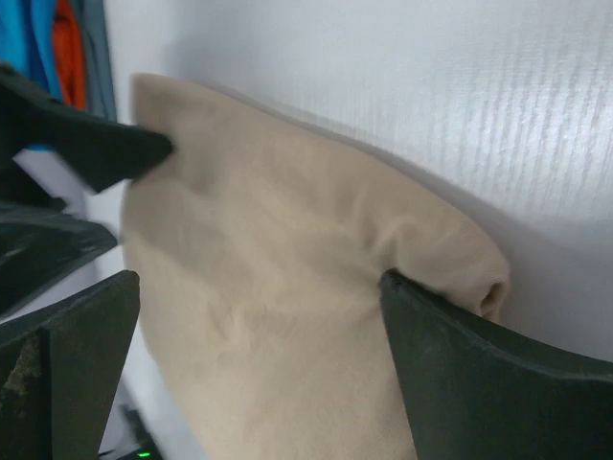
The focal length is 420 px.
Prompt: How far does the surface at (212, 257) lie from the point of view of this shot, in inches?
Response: Roughly 9.2 inches.

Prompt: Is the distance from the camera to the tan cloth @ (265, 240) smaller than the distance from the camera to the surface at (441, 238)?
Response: Nope.

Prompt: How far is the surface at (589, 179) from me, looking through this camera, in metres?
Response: Roughly 0.104 metres.

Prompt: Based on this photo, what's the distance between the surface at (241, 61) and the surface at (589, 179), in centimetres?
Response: Roughly 17.0 centimetres.

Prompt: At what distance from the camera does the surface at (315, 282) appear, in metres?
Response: Roughly 0.173 metres.

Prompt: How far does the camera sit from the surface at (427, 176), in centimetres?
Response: Roughly 14.0 centimetres.

